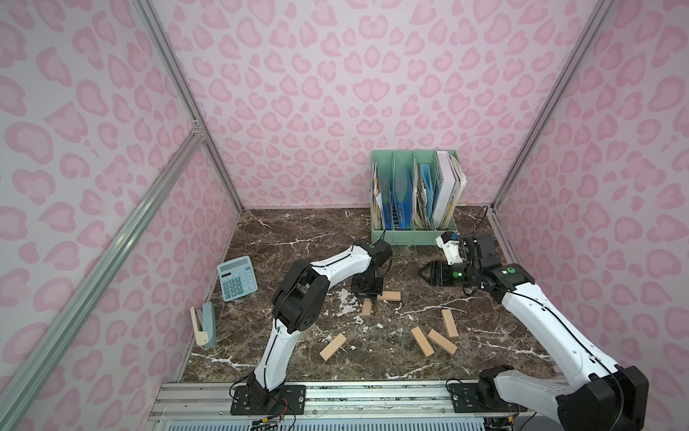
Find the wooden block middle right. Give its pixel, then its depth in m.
(420, 337), 0.853 m
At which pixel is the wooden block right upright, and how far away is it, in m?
(450, 323), 0.884 m
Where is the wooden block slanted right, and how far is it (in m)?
(436, 337), 0.852 m
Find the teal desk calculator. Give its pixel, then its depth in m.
(237, 278), 0.982 m
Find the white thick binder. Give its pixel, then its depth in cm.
(444, 212), 106.3 cm
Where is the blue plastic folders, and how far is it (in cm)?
(399, 211), 118.5 cm
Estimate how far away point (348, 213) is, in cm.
122.3
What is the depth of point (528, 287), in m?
0.525
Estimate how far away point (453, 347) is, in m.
0.835
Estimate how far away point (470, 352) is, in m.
0.830
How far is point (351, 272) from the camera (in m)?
0.650
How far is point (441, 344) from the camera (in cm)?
83.9
